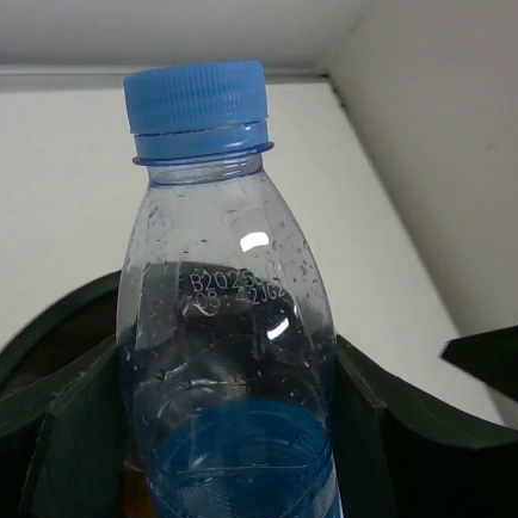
> teleop here, will the blue-topped cap located at (193, 110) fit between the pads at 0.7 centimeters open?
No
> How far does the blue-labelled bottle located at (226, 328) lie from the point of view of this shot?
~10.4 centimeters
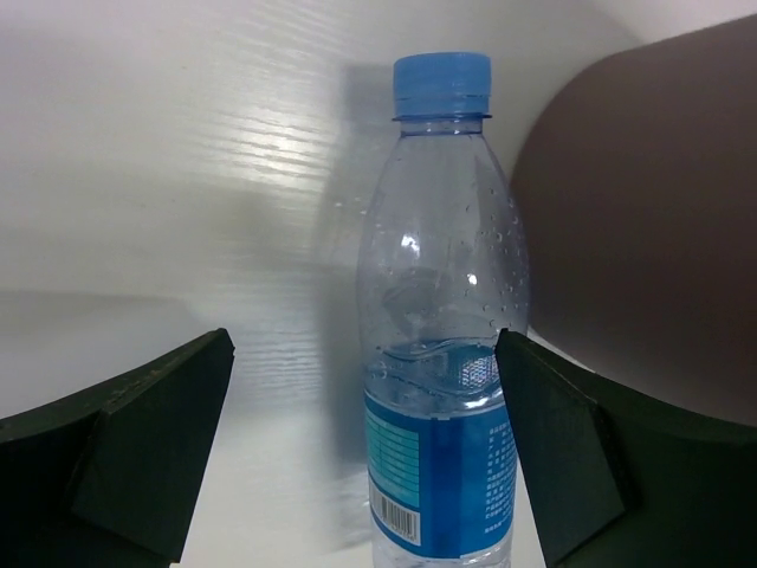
> How far does the blue-labelled bottle located at (442, 271) lie from the point of view of this shot?
~16.0 centimeters
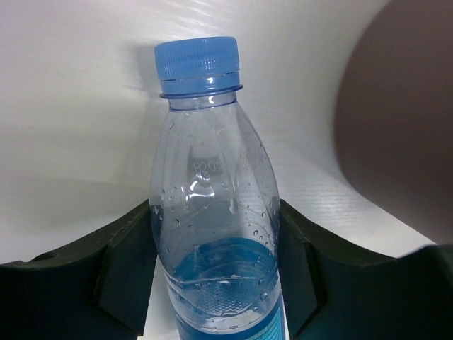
> How far does the blue-labelled bottle located at (214, 202) lie from the point of view of this shot?
~10.3 centimeters
